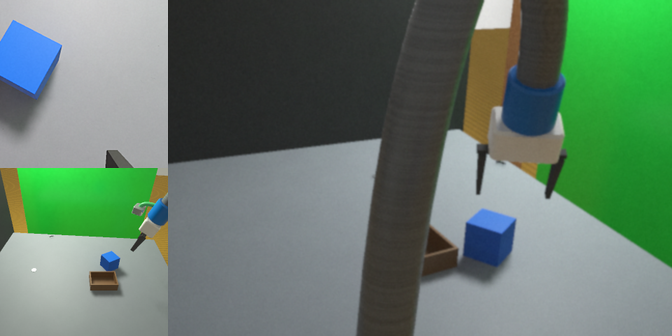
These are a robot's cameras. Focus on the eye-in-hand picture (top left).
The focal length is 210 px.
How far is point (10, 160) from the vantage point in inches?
9.43

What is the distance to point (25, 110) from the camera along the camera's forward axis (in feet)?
0.830

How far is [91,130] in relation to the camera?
26.4cm

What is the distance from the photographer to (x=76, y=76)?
0.893ft

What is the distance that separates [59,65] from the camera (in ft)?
0.888

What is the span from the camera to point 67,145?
25.5 centimetres

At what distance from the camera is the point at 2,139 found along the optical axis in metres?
0.242

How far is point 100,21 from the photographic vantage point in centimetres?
29.1

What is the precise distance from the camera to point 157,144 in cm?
27.6
